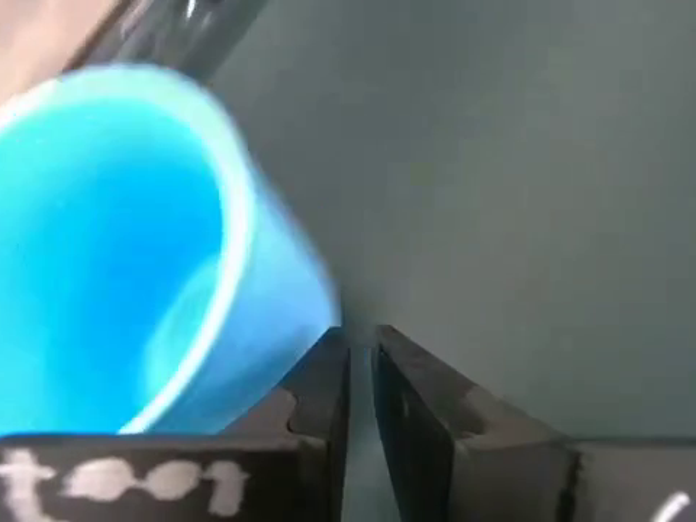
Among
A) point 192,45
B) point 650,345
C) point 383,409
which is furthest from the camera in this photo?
point 192,45

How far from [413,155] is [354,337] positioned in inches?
2.94

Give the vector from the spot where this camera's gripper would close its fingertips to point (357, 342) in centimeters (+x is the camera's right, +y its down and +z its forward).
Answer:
(-0.1, 0.8, 5.3)

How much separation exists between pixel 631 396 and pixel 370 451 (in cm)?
7.9

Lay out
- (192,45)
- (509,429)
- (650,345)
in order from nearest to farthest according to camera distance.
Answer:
(509,429) < (650,345) < (192,45)

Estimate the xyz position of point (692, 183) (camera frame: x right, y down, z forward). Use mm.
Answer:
(113, -26, 160)

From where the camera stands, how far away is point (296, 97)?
0.208 metres

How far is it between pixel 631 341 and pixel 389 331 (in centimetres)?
9.0

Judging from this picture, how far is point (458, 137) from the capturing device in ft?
0.606

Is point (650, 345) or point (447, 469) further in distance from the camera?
point (650, 345)

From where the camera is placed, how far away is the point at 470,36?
0.660 ft

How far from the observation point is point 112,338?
14.9 cm

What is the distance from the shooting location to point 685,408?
13.8 cm

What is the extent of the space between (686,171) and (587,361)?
2.91 inches

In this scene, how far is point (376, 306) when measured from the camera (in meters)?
0.167

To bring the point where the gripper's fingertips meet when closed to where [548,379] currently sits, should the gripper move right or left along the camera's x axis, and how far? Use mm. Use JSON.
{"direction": "right", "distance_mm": 58}

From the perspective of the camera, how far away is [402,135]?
0.190 metres

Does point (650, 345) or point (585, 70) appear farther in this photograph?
point (585, 70)

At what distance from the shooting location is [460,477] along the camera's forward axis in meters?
0.058

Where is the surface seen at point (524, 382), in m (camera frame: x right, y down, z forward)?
(0.054, 0.038, 0.148)

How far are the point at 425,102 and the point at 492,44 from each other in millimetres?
38

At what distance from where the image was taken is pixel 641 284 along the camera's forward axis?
15.2cm

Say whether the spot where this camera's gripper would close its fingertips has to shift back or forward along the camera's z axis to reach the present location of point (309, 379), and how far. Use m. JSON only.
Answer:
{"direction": "back", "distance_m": 0.034}

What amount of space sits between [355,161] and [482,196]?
0.168 ft

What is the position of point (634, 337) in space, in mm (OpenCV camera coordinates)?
(87, 23, 147)

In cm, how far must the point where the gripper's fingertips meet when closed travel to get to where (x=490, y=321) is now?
6.4

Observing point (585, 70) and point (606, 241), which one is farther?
point (585, 70)
